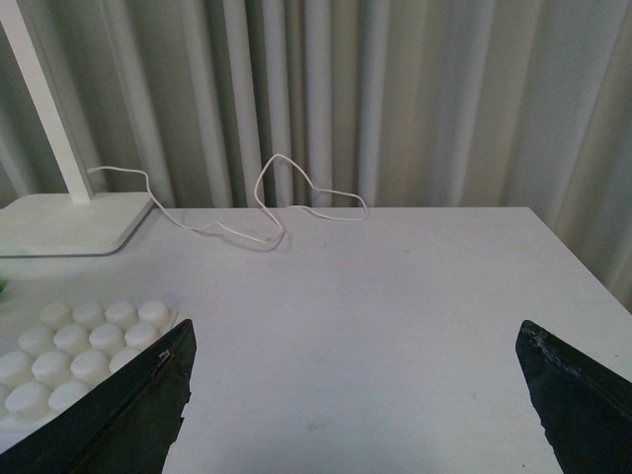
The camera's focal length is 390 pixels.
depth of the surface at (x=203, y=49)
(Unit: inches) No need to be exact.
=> It's 20 inches away.
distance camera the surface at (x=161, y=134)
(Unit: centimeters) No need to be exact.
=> Estimated at 59 centimeters.
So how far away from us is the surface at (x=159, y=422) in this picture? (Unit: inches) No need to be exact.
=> That's 3 inches.
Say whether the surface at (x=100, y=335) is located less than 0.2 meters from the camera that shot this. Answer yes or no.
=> no
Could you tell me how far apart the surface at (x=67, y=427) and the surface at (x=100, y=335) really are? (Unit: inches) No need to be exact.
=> They're about 12 inches apart.
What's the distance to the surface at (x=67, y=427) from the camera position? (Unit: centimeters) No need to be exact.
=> I'd estimate 6 centimeters.
